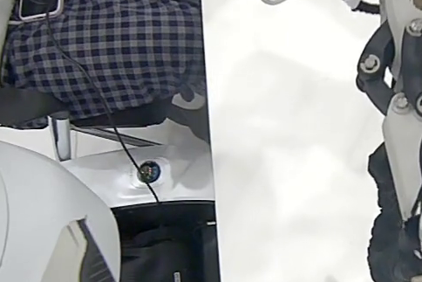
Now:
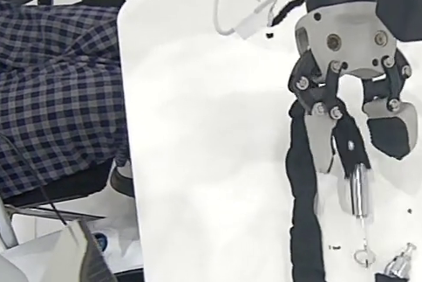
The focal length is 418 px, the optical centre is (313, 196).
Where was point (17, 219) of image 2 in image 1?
[77, 137]
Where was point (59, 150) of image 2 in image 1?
[129, 84]
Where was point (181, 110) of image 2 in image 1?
[260, 72]
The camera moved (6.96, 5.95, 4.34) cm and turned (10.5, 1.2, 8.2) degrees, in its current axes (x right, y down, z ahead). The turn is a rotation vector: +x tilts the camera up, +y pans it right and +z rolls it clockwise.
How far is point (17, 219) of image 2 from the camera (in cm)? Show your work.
In image 1: (77, 137)
Lens distortion: too large to triangulate
Estimated depth ≈ 88.6 cm
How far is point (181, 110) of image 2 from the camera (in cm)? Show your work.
In image 1: (260, 72)
Lens distortion: small
Without the rotation = (260, 72) rotated by (-10.5, -1.2, -8.2) degrees = (242, 160)
Parallax in x = 242 − 181 = 61 px
Pixels from centre = 242 − 313 = -71 px
Depth = (focal length × move right − pixels from centre × move ahead) ÷ parallax = (418 × 6.96 − (-71) × 4.34) ÷ 61 = (2909.28 − (-308.14)) ÷ 61 = 3217.42 ÷ 61 = 52.7 cm
